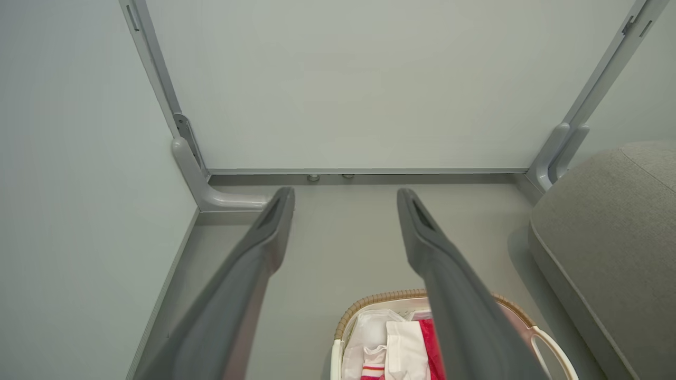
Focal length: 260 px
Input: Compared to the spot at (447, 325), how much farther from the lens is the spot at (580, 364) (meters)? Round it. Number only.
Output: 0.38
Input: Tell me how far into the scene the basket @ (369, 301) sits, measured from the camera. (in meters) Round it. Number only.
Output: 0.37
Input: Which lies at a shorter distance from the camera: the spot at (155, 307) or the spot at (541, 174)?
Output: spot at (155, 307)
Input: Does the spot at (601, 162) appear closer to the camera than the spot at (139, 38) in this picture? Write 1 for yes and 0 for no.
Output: 0
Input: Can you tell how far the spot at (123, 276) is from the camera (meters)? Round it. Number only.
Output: 0.33
